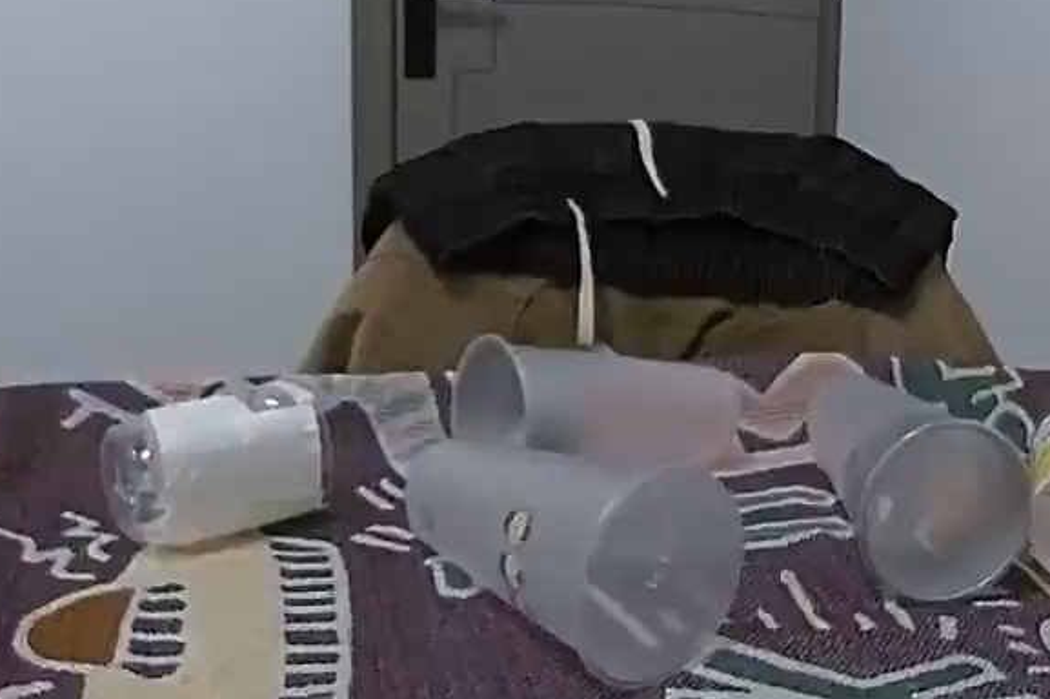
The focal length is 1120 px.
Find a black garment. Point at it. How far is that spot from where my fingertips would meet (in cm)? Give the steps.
Where the fingertips would meet: pixel (417, 669), depth: about 13.1 cm
Black garment: pixel (768, 219), depth: about 89.1 cm
Ahead = object depth - fingertip depth = 89.1 - 13.1 = 76.0 cm
Right of the fingertips: about 28.9 cm
Down from the fingertips: about -16.5 cm
Distance = sqrt(ahead^2 + right^2 + down^2) = sqrt(76.0^2 + 28.9^2 + (-16.5)^2) = 83.0 cm
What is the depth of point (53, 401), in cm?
64.4
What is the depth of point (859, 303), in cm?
84.9
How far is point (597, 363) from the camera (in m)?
0.601
